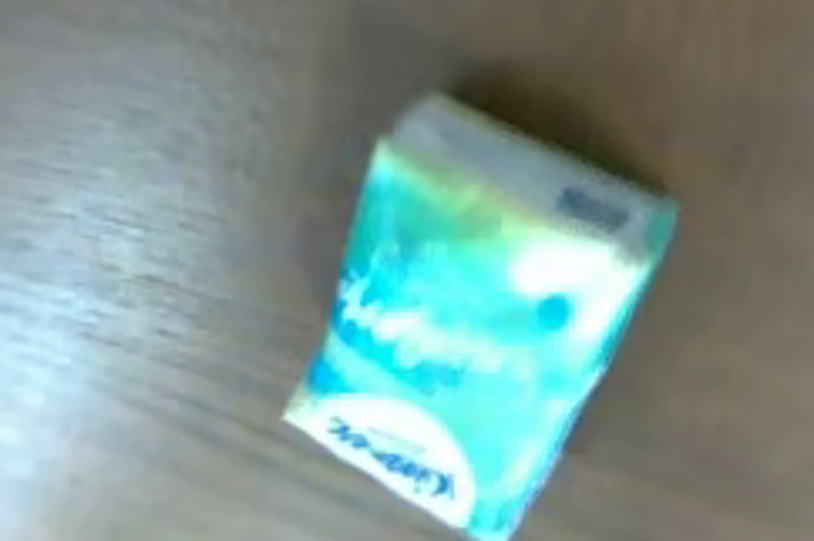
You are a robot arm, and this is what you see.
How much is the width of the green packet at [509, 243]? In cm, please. 4.9 cm
